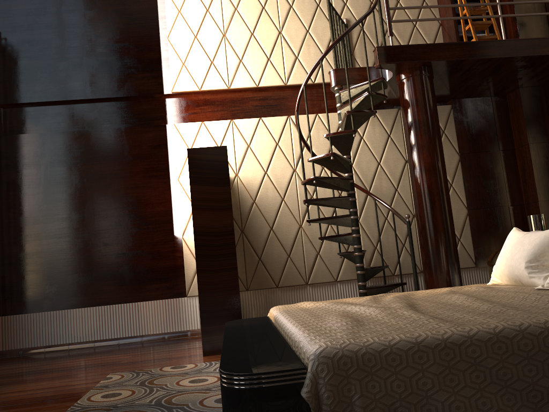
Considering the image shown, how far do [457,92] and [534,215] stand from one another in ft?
7.62

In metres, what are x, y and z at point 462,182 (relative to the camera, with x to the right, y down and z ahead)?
(2.01, -0.25, 5.08)

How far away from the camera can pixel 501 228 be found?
505 cm

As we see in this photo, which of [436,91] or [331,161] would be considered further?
[436,91]

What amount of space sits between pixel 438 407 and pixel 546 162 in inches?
177

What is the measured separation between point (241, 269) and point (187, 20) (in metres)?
2.69

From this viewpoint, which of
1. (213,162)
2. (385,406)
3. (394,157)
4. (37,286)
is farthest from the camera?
(394,157)

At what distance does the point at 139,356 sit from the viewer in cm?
374

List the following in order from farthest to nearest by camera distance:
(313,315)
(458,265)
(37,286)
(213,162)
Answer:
(37,286)
(458,265)
(213,162)
(313,315)

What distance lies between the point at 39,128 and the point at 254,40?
7.90 ft

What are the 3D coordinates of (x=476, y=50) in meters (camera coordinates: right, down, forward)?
(1.76, -1.36, 4.15)

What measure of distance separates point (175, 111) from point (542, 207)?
392 centimetres

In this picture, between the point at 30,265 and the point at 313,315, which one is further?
the point at 30,265

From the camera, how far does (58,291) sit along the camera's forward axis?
461 centimetres

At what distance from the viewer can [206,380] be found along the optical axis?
265cm

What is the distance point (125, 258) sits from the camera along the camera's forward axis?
15.4 feet

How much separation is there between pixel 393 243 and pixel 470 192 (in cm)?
101

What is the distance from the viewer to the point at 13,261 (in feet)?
15.1

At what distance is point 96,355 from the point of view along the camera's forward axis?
4.01 meters

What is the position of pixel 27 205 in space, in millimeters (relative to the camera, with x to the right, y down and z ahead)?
(-2434, -3, 4687)

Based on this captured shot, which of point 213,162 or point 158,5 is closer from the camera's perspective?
point 213,162

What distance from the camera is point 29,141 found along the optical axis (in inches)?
188

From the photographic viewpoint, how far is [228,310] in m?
3.51
